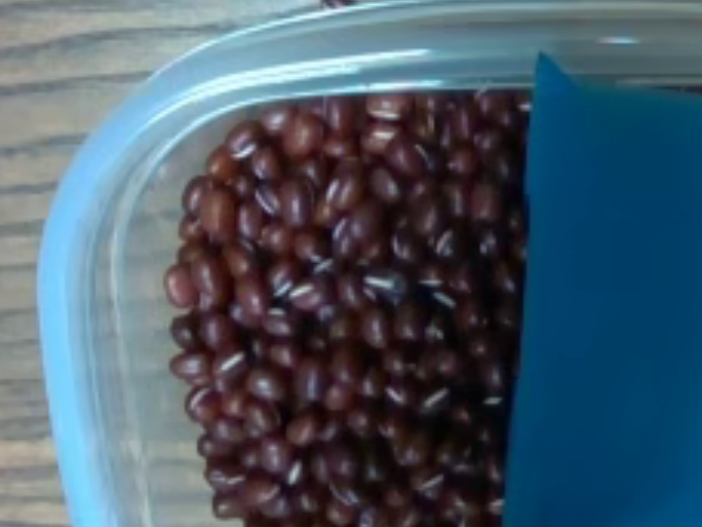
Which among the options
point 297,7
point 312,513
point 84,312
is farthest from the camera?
point 297,7

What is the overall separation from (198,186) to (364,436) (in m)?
0.052

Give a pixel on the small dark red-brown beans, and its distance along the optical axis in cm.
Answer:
[343, 322], 17.5 cm

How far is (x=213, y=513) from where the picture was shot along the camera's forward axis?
18.6 centimetres

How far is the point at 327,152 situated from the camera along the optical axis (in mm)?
176

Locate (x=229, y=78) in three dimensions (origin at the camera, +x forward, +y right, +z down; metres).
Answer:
(0.147, -0.016, -0.026)

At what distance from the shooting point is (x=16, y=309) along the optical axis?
0.794 ft

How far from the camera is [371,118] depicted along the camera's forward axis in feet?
0.576

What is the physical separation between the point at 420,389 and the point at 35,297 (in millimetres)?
105

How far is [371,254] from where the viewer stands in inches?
6.83

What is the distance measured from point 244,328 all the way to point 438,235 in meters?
0.038

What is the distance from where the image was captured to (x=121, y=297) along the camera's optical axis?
0.167 metres

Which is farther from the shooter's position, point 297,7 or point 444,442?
point 297,7

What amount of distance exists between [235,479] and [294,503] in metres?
0.011

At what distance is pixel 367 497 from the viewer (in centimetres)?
18.1

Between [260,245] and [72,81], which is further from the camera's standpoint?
[72,81]

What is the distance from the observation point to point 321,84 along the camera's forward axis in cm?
14.7

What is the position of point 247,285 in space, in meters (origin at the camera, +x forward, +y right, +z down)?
(0.178, -0.017, 0.004)

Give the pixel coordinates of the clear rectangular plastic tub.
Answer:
(115,226)
